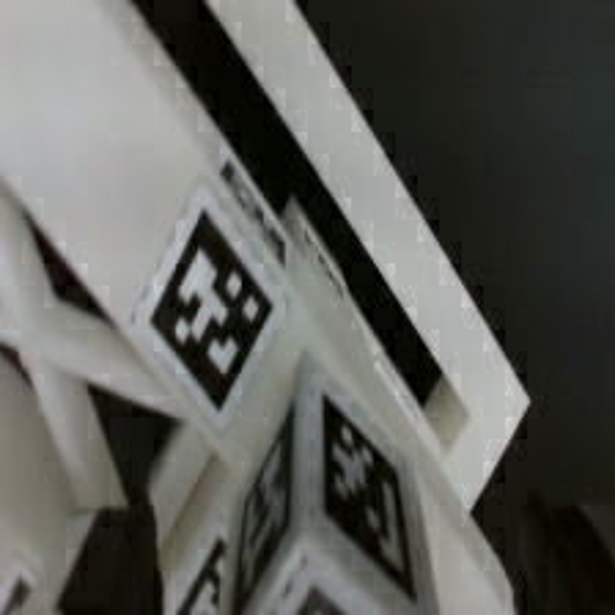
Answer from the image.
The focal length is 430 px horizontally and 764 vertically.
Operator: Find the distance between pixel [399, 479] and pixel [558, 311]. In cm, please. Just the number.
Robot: 17.0
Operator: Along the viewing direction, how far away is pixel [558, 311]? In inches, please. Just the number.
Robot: 8.8
